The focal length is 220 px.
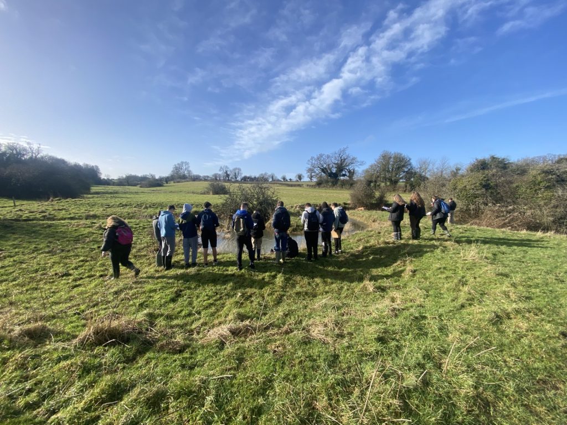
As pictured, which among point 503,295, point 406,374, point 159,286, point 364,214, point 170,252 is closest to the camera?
point 406,374

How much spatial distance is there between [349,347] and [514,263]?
6.86 metres

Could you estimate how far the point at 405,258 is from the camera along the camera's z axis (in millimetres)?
7805

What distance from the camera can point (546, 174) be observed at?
47.4 ft

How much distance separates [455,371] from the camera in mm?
2986

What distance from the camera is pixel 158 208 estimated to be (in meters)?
23.0

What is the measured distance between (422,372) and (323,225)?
5.61 metres

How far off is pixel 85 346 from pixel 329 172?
56891 millimetres

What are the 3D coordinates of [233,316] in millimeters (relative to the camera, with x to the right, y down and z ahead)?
(-1089, 2257, 4789)

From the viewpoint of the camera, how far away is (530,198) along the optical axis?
14.6m

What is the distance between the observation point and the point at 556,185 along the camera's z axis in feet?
45.5

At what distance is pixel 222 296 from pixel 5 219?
58.2ft

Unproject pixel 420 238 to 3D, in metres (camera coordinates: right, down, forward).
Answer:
(6.13, 1.18, 9.85)

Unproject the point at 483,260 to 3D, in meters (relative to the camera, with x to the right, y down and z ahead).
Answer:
(6.27, 1.52, 6.90)

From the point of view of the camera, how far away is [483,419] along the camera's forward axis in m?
2.44

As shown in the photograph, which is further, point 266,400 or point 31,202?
point 31,202

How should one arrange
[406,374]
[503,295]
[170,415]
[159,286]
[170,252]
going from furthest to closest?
1. [170,252]
2. [159,286]
3. [503,295]
4. [406,374]
5. [170,415]

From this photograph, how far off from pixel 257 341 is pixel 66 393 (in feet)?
7.98

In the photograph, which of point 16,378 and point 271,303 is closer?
point 16,378

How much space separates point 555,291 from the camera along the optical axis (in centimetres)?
502

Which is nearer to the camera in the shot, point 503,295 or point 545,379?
point 545,379

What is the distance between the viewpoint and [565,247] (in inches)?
331

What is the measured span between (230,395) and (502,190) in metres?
21.3
